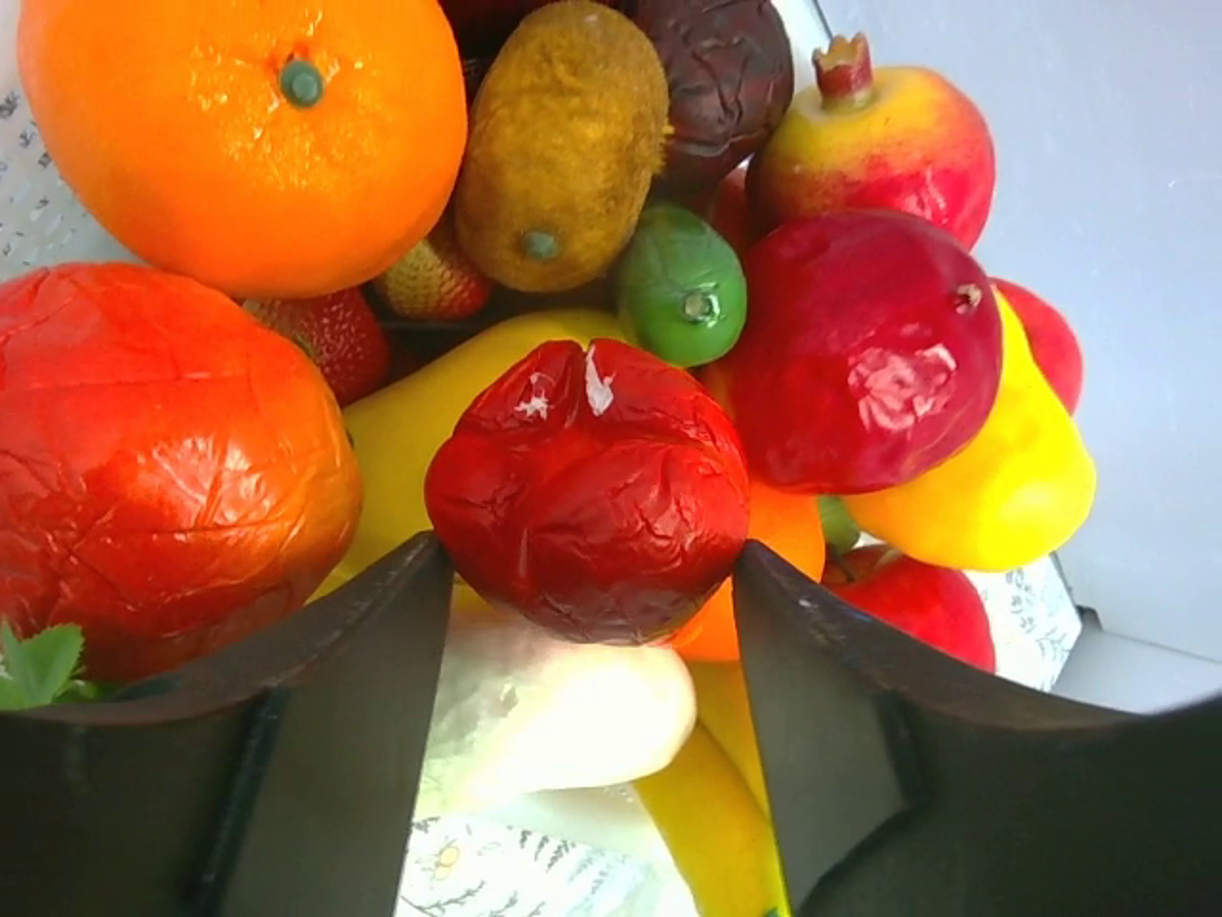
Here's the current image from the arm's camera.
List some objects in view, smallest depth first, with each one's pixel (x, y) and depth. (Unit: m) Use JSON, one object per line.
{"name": "orange fruit", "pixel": [239, 148], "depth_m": 0.119}
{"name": "brown kiwi", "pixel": [568, 123], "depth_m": 0.150}
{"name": "white plastic vegetable", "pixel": [520, 709], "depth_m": 0.160}
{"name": "green lime", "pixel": [680, 287], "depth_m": 0.161}
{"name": "yellow banana", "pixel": [396, 430], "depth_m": 0.177}
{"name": "red strawberry", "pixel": [340, 331], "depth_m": 0.181}
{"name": "red strawberry", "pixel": [434, 279], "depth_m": 0.186}
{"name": "dark purple fruit", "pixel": [728, 63], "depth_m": 0.194}
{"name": "yellow pear", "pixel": [1012, 495], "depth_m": 0.208}
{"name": "yellow banana", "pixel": [713, 828], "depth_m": 0.212}
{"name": "orange fruit", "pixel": [787, 522], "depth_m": 0.222}

